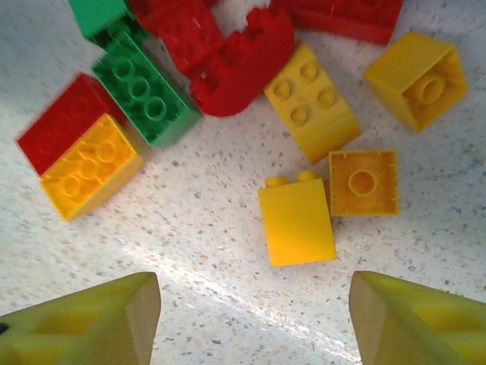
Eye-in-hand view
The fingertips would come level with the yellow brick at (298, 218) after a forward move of 0.060 m.
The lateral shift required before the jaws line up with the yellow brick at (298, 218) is 0.021 m to the right.
